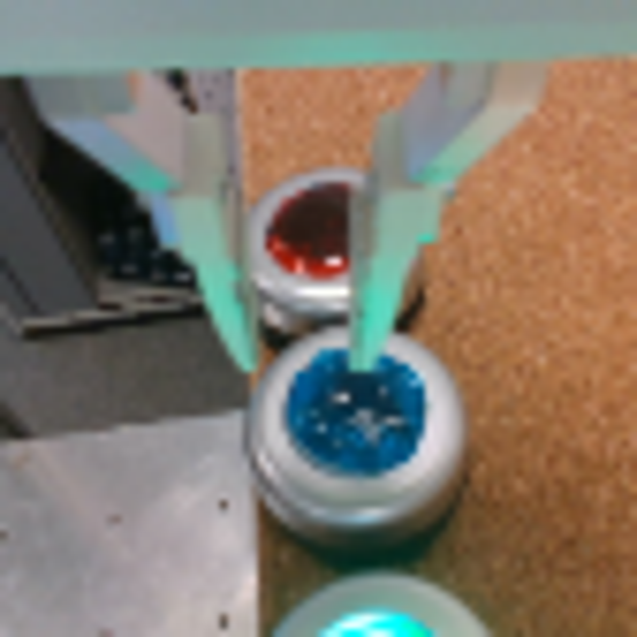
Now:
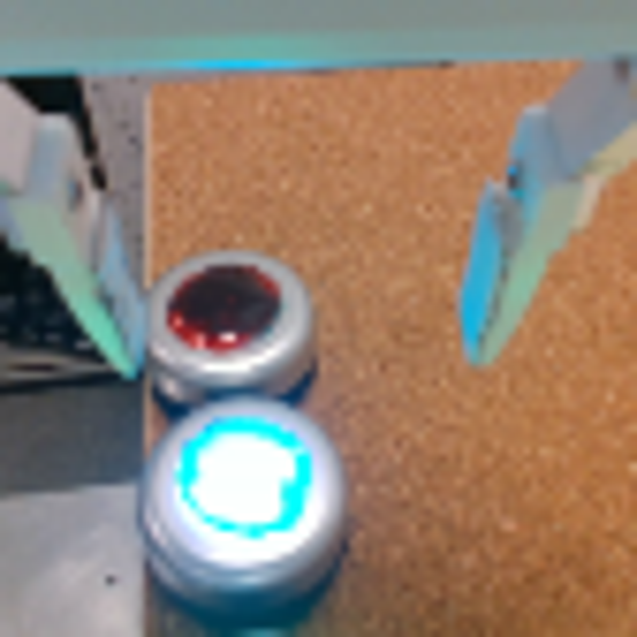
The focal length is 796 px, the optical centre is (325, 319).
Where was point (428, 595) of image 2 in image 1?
[558, 531]
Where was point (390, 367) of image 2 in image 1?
[507, 288]
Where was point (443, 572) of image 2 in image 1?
[575, 507]
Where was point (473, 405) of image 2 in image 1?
[602, 326]
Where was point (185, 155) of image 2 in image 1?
[276, 70]
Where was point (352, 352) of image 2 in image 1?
[464, 273]
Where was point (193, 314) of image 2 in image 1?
[293, 238]
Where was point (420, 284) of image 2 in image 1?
[537, 196]
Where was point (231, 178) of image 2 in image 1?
[325, 91]
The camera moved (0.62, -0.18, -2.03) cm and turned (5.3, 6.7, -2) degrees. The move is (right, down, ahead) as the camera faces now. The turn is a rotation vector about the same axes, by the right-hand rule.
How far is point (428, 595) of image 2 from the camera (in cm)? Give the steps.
Match in image 1: (558, 531)
Lens distortion: small
Corrected for the turn = (558, 531) rotated by (-5.3, -6.7, 2) degrees = (456, 612)
Shift in x = 456 - 428 = 28 px
Pixels from centre = 456 - 325 = 131 px
Depth = (focal length · move right - pixels from centre · move ahead) / shift = (796 · 0.62 - 131 · (-2.03)) / 28 = (493.52 - (-265.93)) / 28 = 759.45 / 28 = 27.1 cm
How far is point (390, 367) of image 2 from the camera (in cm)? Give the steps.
Match in image 1: (507, 288)
Lens distortion: small
Corrected for the turn = (507, 288) rotated by (-5.3, -6.7, 2) degrees = (411, 366)
Shift in x = 411 - 390 = 21 px
Pixels from centre = 411 - 325 = 86 px
Depth = (focal length · move right - pixels from centre · move ahead) / shift = (796 · 0.62 - 86 · (-2.03)) / 21 = (493.52 - (-174.58)) / 21 = 668.1 / 21 = 31.8 cm
